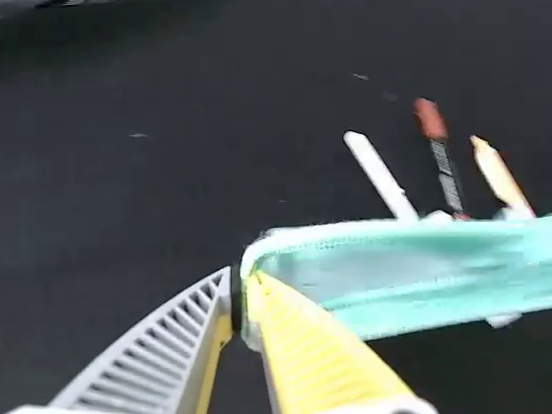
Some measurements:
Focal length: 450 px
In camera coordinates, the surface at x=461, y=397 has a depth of 28.7 cm.
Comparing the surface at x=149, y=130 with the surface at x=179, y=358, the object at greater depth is the surface at x=149, y=130.
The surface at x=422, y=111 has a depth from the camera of 39.0 cm.
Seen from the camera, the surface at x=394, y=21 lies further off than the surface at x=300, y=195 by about 9.8 cm.
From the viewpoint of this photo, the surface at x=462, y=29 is 44.5 cm away.
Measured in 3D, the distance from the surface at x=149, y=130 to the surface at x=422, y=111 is 23.2 cm.
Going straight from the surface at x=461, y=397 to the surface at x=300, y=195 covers 17.3 cm.
